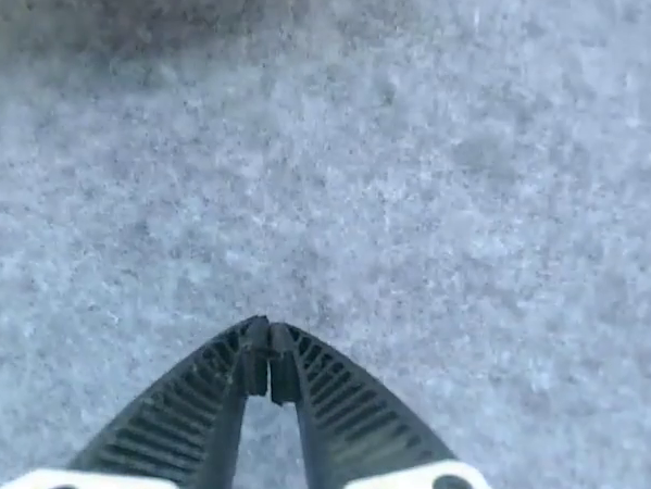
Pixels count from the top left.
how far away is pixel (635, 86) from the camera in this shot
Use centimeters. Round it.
Close to 13 centimeters.
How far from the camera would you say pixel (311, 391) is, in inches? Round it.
4 inches.
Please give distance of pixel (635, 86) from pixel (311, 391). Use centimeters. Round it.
Looks like 12 centimeters.
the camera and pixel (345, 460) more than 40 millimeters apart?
Yes
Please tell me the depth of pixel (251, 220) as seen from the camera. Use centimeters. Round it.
Roughly 15 centimeters.
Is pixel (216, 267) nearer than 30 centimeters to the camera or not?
Yes
